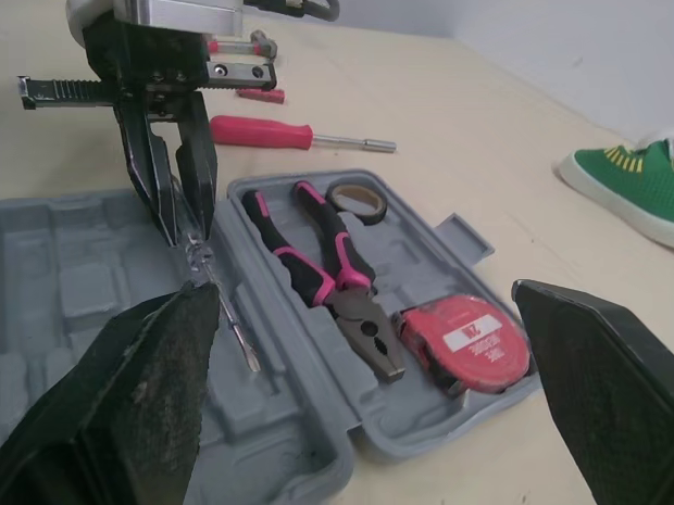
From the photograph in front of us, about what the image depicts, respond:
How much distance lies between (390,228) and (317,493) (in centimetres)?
18.4

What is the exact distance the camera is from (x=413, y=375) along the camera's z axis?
0.21m

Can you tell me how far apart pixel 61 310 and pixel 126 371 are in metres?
0.17

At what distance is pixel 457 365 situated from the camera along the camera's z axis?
207 mm

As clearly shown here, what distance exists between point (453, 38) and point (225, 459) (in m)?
0.83

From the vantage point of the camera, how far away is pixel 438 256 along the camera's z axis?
278 millimetres

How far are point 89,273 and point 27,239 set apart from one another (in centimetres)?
5.2

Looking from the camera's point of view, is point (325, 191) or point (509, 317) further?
point (325, 191)

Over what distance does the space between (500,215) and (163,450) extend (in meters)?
0.35

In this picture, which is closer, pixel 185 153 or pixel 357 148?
pixel 185 153

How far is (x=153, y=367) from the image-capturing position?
64mm

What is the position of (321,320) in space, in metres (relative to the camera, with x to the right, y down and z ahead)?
(-0.008, 0.034, 0.217)

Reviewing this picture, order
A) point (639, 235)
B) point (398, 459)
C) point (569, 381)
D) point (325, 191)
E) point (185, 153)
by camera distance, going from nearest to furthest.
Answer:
point (569, 381) → point (398, 459) → point (185, 153) → point (325, 191) → point (639, 235)

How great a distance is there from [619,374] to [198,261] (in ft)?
0.64

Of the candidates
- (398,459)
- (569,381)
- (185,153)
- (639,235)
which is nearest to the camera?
(569,381)

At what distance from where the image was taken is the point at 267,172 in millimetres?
338

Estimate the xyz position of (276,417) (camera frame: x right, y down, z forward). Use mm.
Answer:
(-25, 68, 177)

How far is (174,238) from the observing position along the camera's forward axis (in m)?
0.22

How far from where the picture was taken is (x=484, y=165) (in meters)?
0.44

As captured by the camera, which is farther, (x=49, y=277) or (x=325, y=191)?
(x=325, y=191)

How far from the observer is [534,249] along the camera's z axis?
1.117 ft

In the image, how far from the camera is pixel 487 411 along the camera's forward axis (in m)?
0.20

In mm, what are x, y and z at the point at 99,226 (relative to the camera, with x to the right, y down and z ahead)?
(-132, -15, 238)
